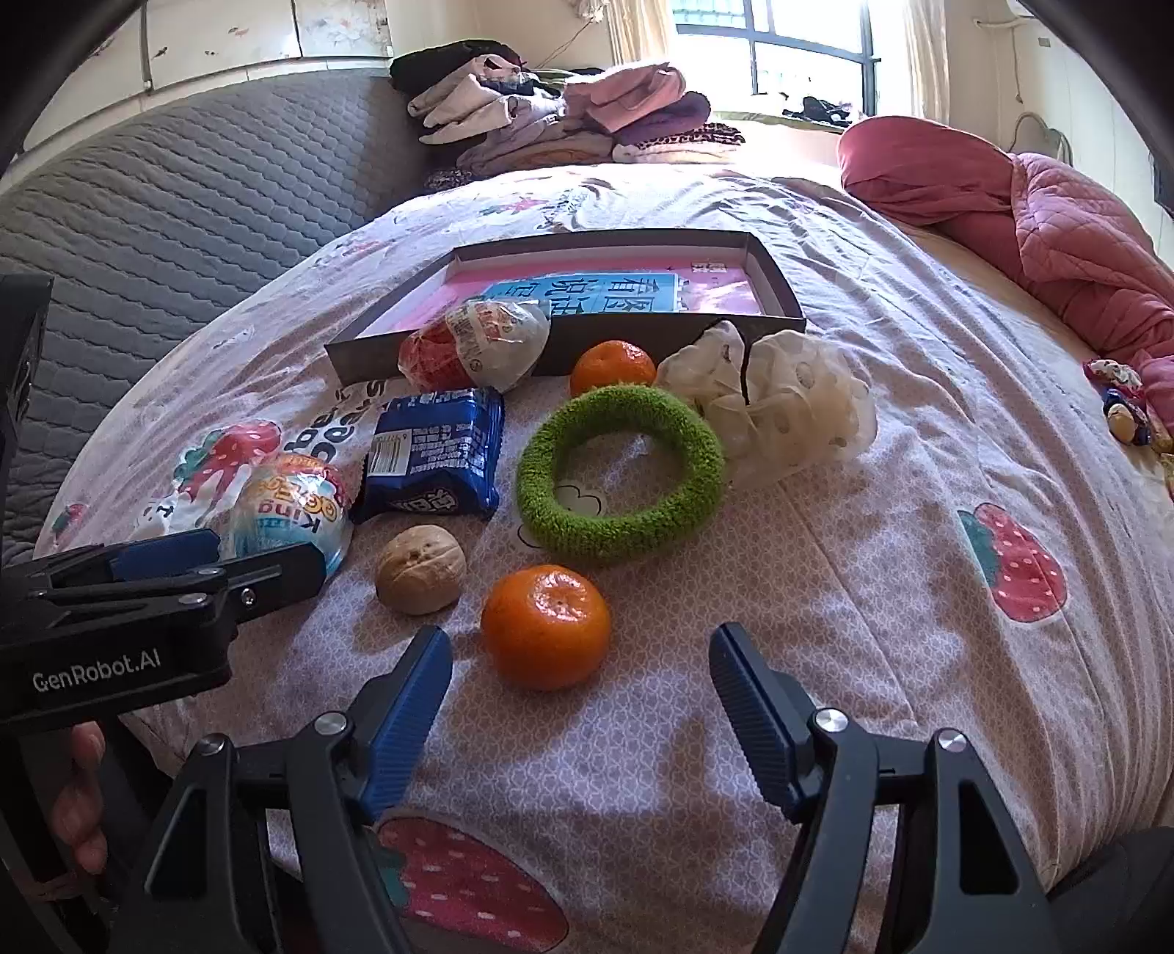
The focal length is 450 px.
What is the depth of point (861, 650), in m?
0.12
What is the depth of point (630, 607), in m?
0.15
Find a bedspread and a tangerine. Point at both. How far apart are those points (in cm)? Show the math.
Bedspread: pixel (918, 455), depth ~ 16.6 cm
Tangerine: pixel (547, 624), depth ~ 12.2 cm
Offset in the image plane ~ 17.6 cm
Depth offset = 16.6 - 12.2 = 4.4 cm
Straight-line distance = sqrt(offset in the image plane**2 + depth offset**2) = sqrt(17.6**2 + 4.4**2) = 18.1 cm
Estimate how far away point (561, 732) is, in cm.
12.2
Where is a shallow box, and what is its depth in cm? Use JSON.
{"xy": [778, 293], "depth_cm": 25.8}
